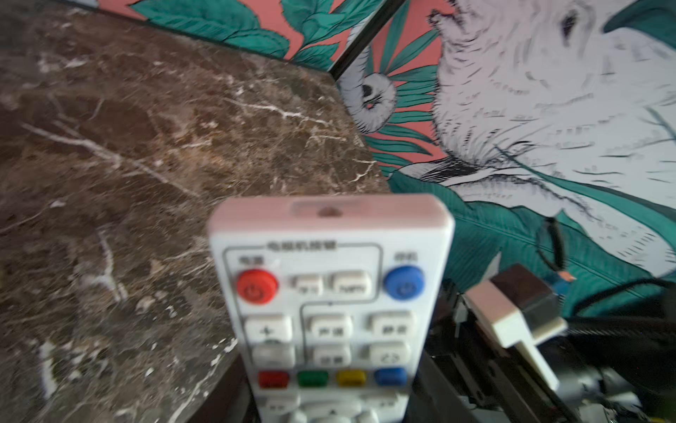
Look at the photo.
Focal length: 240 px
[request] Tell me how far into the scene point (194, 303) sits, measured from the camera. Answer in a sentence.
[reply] It's about 273 mm away.
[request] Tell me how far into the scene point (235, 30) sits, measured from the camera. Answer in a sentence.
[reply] It's about 505 mm away.
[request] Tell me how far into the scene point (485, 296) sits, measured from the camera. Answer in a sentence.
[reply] It's about 174 mm away.
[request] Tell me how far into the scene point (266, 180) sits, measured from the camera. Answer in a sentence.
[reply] It's about 412 mm away.
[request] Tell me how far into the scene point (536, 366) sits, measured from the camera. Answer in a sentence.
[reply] It's about 182 mm away.
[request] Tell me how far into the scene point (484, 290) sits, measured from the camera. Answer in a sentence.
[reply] It's about 177 mm away.
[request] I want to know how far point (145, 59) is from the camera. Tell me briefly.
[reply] 352 mm from the camera.
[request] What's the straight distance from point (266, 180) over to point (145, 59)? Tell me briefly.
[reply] Around 238 mm, point to point.
